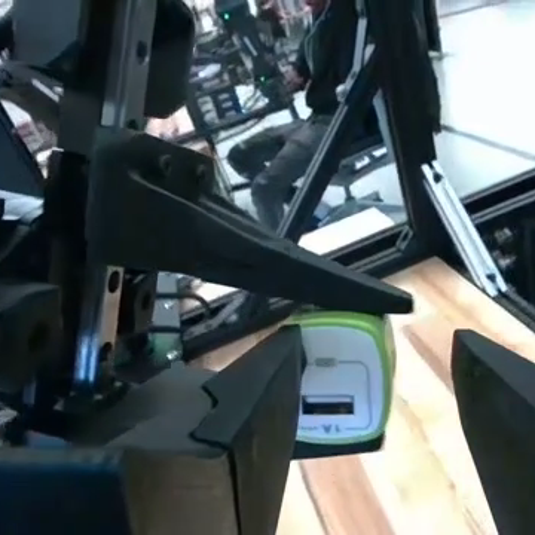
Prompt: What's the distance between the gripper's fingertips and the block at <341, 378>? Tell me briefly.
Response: From the end effector fingertips to the block at <341, 378> it is 11 mm.

